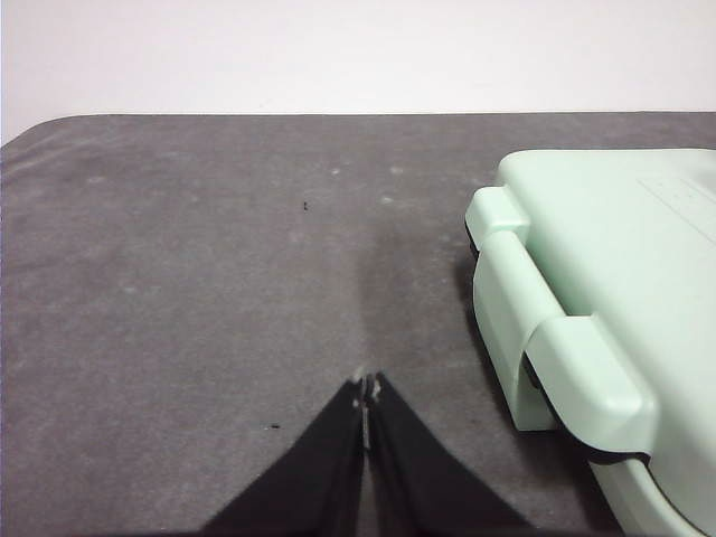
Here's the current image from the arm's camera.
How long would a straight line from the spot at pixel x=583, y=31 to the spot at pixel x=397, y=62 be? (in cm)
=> Straight line: 23.7 cm.
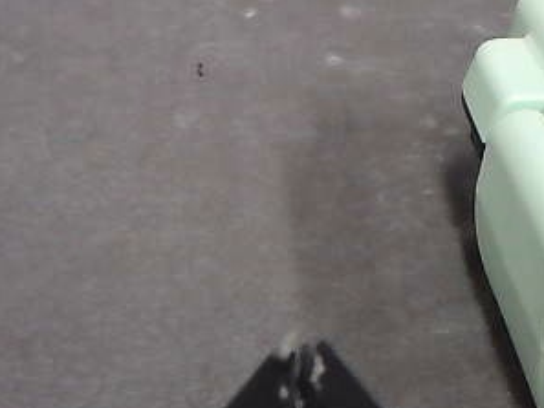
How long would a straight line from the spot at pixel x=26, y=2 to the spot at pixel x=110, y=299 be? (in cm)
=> Straight line: 29.7 cm.
